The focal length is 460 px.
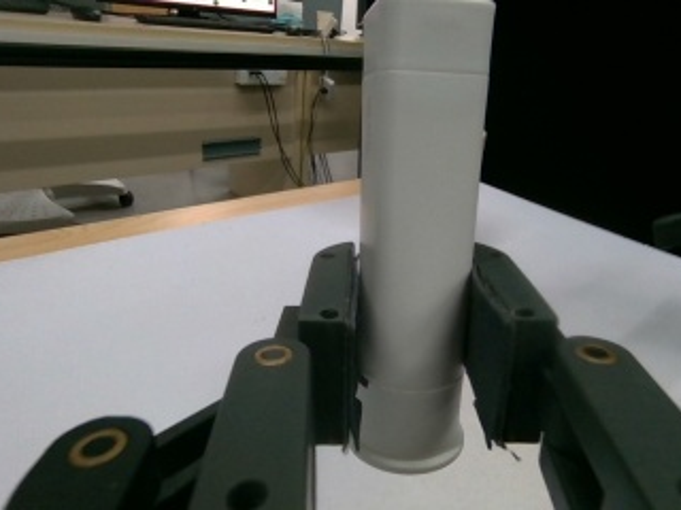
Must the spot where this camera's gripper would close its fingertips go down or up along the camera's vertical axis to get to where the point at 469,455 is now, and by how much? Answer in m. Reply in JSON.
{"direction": "down", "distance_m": 0.098}

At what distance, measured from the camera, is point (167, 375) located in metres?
0.277

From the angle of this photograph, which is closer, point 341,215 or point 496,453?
point 496,453

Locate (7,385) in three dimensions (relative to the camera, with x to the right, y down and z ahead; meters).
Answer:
(-0.184, 0.072, 0.262)

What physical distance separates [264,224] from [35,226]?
149.3 centimetres

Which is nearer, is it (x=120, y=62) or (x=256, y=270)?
(x=256, y=270)

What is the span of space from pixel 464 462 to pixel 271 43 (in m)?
1.521

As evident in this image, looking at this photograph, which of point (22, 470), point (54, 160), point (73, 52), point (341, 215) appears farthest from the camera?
point (54, 160)

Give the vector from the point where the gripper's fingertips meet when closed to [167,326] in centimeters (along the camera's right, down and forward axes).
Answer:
(-13.2, 4.1, 20.6)

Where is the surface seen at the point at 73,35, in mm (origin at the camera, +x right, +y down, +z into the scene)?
(-652, -539, 1151)

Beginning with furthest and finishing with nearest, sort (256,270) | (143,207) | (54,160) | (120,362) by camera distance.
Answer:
1. (143,207)
2. (54,160)
3. (256,270)
4. (120,362)

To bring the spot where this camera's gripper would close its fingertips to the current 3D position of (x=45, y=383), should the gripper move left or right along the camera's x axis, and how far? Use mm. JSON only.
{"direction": "left", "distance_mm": 180}

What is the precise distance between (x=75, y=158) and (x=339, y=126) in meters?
0.912

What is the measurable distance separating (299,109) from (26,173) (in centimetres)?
85.9

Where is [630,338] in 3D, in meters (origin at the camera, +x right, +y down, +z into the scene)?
(0.220, 0.064, 0.338)

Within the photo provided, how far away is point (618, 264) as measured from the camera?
453mm

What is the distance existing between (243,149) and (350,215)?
1208mm

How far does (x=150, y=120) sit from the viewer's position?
1.401 m

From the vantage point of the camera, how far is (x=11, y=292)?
0.343 m

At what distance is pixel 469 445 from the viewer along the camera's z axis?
0.802 ft

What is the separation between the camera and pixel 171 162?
149.4 cm

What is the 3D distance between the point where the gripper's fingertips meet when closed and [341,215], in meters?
0.401

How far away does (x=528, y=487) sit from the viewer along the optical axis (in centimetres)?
22.2

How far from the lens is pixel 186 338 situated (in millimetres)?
308

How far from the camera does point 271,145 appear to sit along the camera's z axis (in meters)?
1.680

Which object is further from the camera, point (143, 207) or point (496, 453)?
point (143, 207)

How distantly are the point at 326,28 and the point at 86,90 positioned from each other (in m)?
0.943
